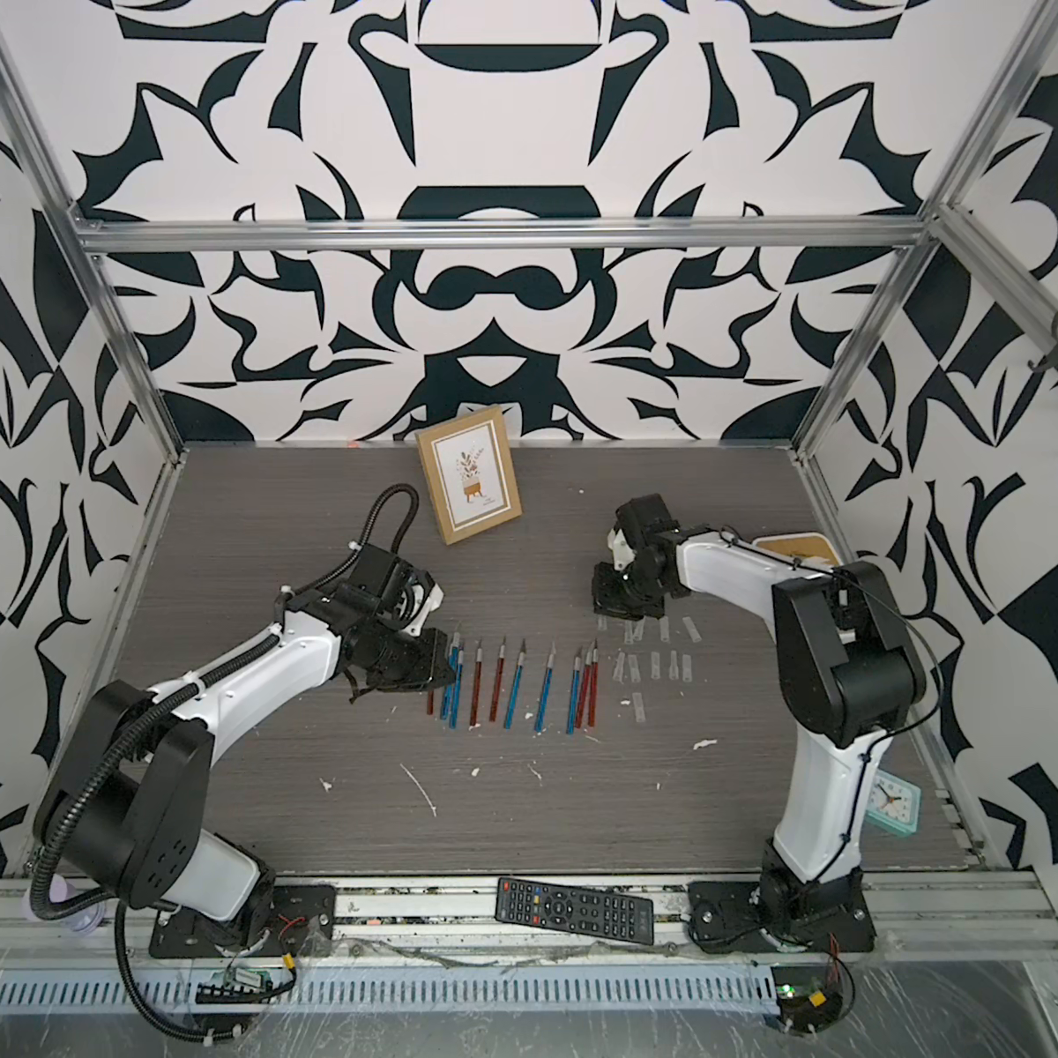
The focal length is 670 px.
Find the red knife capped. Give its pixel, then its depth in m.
(494, 703), 0.919 m
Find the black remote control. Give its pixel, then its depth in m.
(526, 901), 0.761 m
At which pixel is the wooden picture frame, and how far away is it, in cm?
(467, 465), 106.2 cm
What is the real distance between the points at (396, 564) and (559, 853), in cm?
40.8
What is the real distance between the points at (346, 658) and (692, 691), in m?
0.535
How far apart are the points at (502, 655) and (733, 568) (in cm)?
39.8
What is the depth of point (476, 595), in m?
1.042
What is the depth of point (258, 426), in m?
1.245
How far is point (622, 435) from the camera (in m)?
1.265
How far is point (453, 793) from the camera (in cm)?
85.4
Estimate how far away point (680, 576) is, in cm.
74.6
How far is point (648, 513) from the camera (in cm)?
83.9
